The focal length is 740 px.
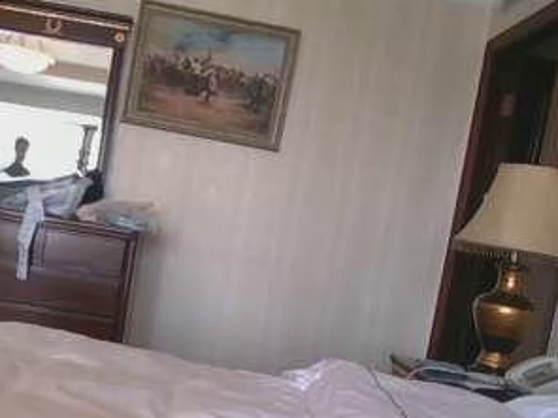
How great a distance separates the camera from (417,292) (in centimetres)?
396.7

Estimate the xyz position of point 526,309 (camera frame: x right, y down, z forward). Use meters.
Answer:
(0.851, 0.352, 2.592)

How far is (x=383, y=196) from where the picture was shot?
3956mm

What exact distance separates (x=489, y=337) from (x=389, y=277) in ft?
4.385

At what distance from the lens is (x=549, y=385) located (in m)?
2.215

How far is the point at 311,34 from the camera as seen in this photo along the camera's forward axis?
12.880 ft

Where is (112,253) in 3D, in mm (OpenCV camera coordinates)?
(-750, 198, 3274)

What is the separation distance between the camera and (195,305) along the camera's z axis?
3814 mm

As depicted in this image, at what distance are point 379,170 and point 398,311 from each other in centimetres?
75.2

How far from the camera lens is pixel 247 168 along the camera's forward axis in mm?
3866

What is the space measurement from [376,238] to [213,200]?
34.39 inches

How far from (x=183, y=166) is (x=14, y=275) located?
3.456 feet

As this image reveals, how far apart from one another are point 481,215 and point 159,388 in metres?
1.603

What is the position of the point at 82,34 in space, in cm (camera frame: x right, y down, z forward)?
(-98.0, -86.1, 371.7)

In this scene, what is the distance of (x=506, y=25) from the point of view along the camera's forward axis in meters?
3.838

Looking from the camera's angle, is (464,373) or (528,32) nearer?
(464,373)

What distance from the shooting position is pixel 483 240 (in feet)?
8.464

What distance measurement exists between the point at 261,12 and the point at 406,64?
0.794m

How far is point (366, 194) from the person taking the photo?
12.943 feet

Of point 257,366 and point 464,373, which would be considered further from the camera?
point 257,366
